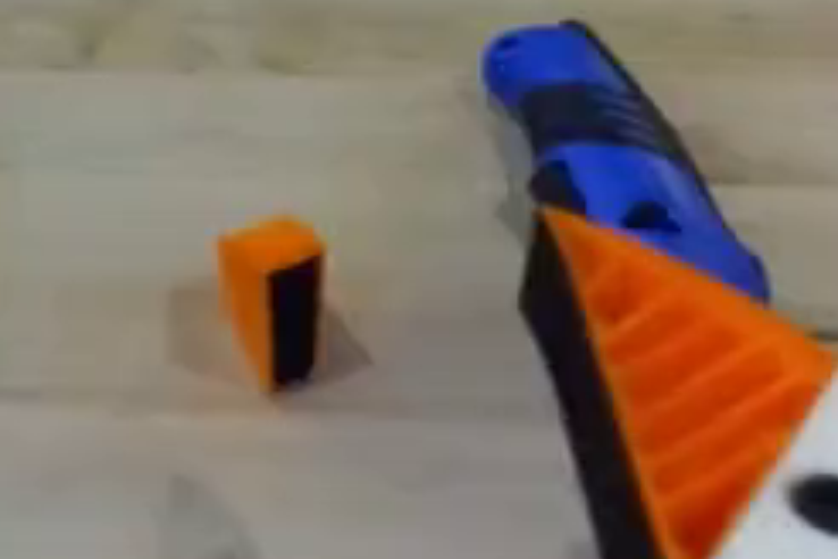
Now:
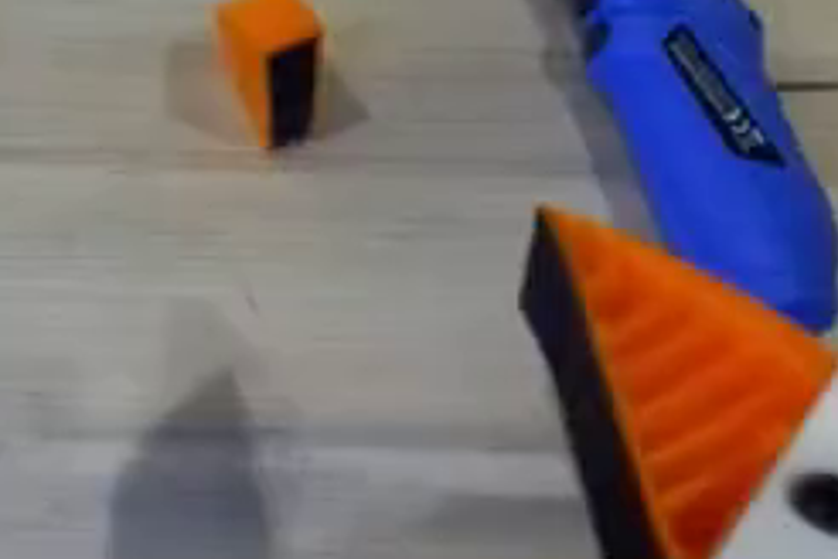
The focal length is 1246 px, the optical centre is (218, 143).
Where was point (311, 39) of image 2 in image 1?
[313, 259]
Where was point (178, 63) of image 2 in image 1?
[180, 307]
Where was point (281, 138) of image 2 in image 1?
[282, 377]
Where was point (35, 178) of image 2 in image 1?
[29, 423]
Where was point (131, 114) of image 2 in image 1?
[130, 358]
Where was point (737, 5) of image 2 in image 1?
[738, 248]
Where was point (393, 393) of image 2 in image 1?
out of view
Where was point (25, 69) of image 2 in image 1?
[24, 313]
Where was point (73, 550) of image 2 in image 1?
out of view
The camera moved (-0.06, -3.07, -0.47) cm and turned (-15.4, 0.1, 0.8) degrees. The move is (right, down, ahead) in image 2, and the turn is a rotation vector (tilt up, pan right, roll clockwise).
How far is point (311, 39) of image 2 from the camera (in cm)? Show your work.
Match in image 1: (313, 259)
Lens distortion: small
With the camera's turn undone = (313, 259) rotated by (15.4, -0.1, -0.8) degrees = (311, -80)
Parallax in y = -80 - 39 = -119 px
Pixels from centre = -80 - 143 = -223 px
Depth = (focal length * move down - pixels from centre * move ahead) / parallax = (1246 * (-3.07) - (-223) * (-0.47)) / (-119) = (-3825.22 - 104.81) / (-119) = -3930.03 / (-119) = 33.0 cm
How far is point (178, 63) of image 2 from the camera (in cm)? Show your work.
Match in image 1: (180, 307)
Lens distortion: small
With the camera's turn undone = (180, 307) rotated by (15.4, -0.1, -0.8) degrees = (178, -29)
Parallax in y = -29 - 63 = -92 px
Pixels from centre = -29 - 143 = -172 px
Depth = (focal length * move down - pixels from centre * move ahead) / parallax = (1246 * (-3.07) - (-172) * (-0.47)) / (-92) = (-3825.22 - 80.84) / (-92) = -3906.06 / (-92) = 42.5 cm
